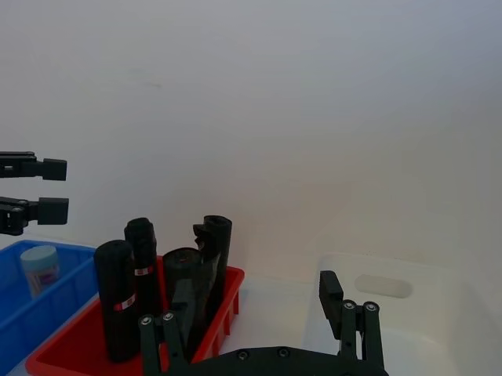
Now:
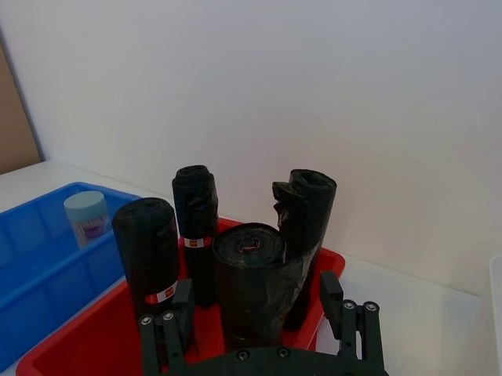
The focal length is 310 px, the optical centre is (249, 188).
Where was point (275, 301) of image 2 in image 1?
[199, 288]
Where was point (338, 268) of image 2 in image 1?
[239, 278]
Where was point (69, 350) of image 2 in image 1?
[56, 354]
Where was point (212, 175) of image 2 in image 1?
[151, 224]
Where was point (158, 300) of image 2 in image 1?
[123, 307]
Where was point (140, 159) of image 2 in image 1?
[77, 216]
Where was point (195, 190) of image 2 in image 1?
[141, 234]
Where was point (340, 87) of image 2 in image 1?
[233, 160]
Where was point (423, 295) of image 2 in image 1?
[298, 292]
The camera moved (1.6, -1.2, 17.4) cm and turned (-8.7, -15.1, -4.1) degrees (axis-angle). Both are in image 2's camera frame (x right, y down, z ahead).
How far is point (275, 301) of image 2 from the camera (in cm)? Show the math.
Match in image 1: (199, 288)
Lens distortion: small
With the camera's turn undone = (199, 288) rotated by (8.7, 15.1, 4.1) degrees = (277, 236)
Shift in y = 236 − 301 = -65 px
Pixels from centre = 236 − 188 = 48 px
Depth = (focal length × move down − pixels from centre × move ahead) / shift = (310 × (-1.2) − 48 × 17.4) / (-65) = (-372 − 835.2) / (-65) = -1207.2 / (-65) = 18.6 cm
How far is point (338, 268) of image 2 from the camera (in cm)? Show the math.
Match in image 1: (239, 278)
Lens distortion: small
With the camera's turn undone = (239, 278) rotated by (8.7, 15.1, 4.1) degrees = (316, 232)
Shift in y = 232 − 268 = -36 px
Pixels from centre = 232 − 188 = 44 px
Depth = (focal length × move down − pixels from centre × move ahead) / shift = (310 × (-1.2) − 44 × 17.4) / (-36) = (-372 − 765.6) / (-36) = -1137.6 / (-36) = 31.6 cm
